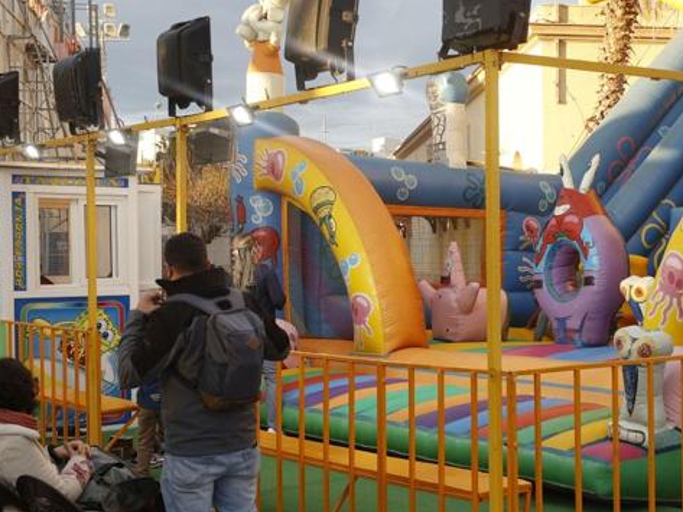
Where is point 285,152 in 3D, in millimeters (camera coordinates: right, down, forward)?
(-472, -901, 10312)

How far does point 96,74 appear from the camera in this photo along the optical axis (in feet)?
27.0

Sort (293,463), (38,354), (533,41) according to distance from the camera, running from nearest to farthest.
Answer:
(293,463) < (38,354) < (533,41)

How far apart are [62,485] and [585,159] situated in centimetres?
916

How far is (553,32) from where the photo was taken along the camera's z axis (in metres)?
25.2

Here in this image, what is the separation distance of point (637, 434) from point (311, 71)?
262cm

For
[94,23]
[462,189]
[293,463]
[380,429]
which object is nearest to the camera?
[380,429]

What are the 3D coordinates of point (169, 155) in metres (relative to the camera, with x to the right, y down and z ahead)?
(-4.42, -2.62, 31.30)

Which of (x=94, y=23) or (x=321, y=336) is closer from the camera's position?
(x=321, y=336)

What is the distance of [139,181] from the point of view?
1456 centimetres

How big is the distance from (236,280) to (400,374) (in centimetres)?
245

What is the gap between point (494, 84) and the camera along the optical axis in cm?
477

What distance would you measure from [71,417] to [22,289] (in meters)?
3.65

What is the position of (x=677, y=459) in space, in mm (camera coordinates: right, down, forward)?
(1856, 1127, 6188)

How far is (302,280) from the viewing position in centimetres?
1099

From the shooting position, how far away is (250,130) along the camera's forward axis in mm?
13039

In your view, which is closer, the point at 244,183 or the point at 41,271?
the point at 244,183

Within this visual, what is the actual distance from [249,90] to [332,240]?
584cm

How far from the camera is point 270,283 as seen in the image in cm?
961

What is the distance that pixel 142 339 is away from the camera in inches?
180

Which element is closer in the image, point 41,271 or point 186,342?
point 186,342

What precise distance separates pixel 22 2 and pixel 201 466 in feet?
99.3

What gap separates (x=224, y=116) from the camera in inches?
269
